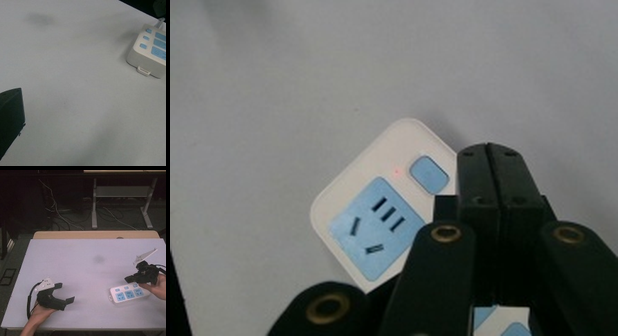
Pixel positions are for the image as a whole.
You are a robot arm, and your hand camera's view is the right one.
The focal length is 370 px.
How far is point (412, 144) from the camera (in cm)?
17.3
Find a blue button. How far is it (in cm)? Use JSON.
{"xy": [428, 173], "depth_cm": 16.7}
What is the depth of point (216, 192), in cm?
21.8
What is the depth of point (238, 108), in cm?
23.6
